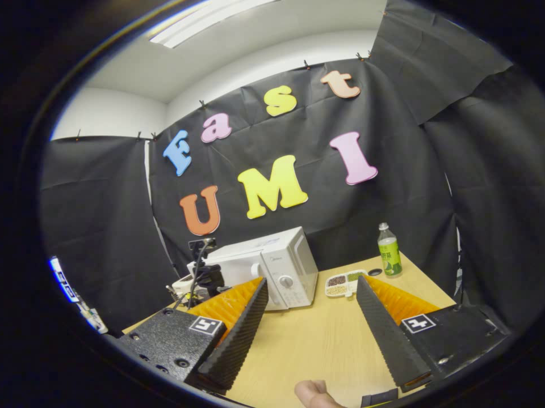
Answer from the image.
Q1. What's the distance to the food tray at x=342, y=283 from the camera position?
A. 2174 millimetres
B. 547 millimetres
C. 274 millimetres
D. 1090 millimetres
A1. B

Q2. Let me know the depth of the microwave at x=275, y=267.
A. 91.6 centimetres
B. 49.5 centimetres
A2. B

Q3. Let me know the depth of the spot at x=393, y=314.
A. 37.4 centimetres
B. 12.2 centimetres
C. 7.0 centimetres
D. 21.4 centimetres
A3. C

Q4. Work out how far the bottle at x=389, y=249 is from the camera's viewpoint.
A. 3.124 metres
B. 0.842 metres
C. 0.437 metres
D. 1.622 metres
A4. C

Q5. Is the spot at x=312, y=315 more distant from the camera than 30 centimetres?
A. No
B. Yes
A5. B

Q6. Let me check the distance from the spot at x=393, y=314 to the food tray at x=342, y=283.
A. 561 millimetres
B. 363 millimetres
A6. A

